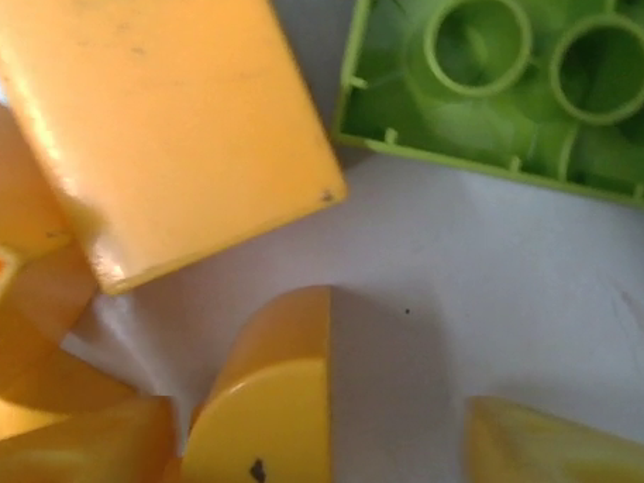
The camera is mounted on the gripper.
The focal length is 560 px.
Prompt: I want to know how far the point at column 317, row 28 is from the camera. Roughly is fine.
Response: 88 mm

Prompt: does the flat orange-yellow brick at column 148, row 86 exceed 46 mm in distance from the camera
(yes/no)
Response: yes

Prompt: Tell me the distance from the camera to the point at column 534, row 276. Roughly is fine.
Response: 96 mm

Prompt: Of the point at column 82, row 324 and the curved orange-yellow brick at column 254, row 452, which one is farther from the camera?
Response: the point at column 82, row 324

